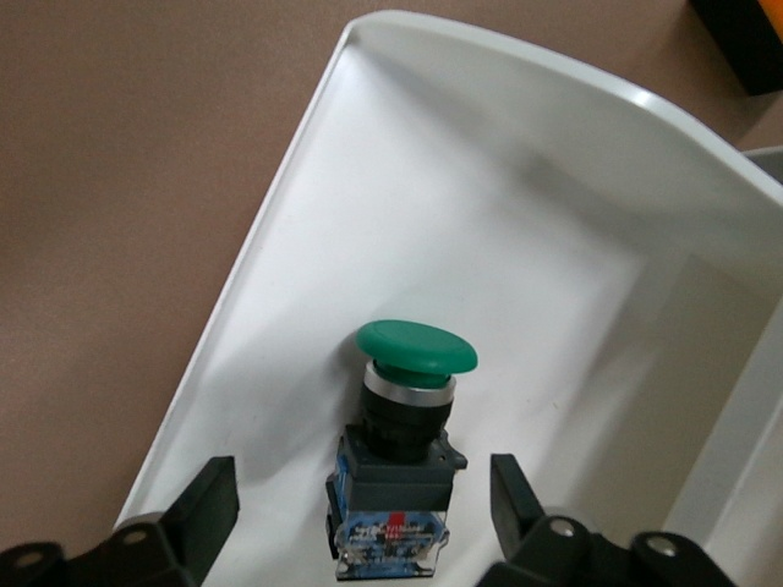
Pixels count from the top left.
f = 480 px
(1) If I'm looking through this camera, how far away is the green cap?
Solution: I'd estimate 13.3 cm.
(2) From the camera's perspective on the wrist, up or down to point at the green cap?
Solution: The gripper should go up.
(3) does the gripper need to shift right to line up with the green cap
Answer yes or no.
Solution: Yes.
